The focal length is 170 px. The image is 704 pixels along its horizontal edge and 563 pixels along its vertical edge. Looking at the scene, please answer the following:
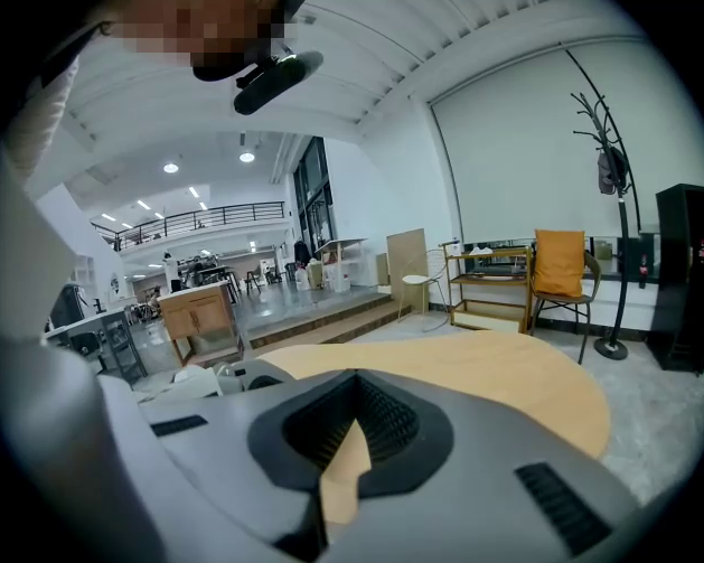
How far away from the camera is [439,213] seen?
63.69 inches

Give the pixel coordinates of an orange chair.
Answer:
[562, 268]

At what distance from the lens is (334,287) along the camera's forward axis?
274.6 cm

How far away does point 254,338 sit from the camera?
144.4 centimetres

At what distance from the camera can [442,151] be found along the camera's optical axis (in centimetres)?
147.4

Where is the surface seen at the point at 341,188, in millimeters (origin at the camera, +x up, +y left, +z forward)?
(1804, 201, 3049)

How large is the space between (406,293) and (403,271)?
0.300m

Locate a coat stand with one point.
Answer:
[622,252]

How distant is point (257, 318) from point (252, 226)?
5.180 m

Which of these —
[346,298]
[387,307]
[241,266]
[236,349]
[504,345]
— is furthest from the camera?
[241,266]

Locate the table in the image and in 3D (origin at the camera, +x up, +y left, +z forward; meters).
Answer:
(465, 369), at (-0.218, -0.280, 0.340)

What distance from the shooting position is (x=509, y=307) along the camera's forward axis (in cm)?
114.5

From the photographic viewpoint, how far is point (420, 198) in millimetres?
1766

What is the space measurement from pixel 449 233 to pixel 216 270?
3482mm

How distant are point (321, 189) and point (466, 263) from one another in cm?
410.3

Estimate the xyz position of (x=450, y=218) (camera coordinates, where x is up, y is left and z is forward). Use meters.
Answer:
(0.652, -1.008, 1.533)

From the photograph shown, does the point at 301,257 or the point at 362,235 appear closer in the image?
the point at 362,235

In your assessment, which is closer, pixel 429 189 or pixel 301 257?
pixel 429 189

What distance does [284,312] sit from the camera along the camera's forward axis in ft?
6.541

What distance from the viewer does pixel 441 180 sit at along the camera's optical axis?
1499mm
